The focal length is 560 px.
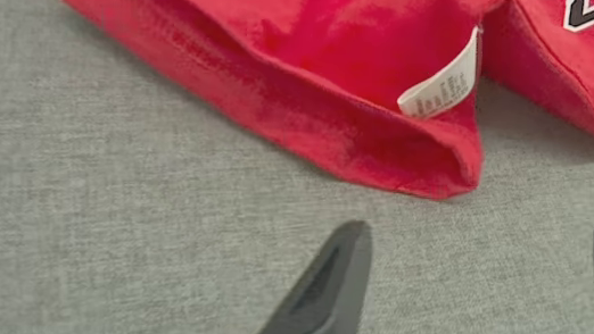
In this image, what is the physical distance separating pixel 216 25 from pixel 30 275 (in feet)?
0.257

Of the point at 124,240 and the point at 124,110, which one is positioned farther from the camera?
the point at 124,110

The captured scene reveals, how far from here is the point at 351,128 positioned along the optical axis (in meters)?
0.170

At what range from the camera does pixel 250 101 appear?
0.176 m

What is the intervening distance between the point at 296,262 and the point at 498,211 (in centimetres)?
7.1

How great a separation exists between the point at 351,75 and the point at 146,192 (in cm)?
6.7

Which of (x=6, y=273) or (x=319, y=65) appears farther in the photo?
(x=319, y=65)

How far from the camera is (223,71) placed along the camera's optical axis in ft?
0.570

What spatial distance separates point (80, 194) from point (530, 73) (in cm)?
14.2

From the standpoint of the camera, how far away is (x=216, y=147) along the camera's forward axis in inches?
7.02

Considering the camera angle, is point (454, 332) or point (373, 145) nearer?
point (454, 332)

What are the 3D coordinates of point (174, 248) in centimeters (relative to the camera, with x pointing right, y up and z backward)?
(-3.0, -2.1, -15.7)

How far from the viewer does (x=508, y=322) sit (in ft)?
0.505

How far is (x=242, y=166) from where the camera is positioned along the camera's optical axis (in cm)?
17.5

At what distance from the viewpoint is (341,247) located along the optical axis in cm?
9.6

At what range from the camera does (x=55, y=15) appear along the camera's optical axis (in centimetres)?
20.3

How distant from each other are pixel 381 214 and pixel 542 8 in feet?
0.526

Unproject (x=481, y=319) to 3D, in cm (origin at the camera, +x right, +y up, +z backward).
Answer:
(5.3, -4.5, -15.3)

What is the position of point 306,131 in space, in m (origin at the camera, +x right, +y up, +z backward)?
(0.004, 0.011, -0.174)

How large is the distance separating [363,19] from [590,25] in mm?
145

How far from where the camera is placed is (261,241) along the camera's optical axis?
0.161 metres
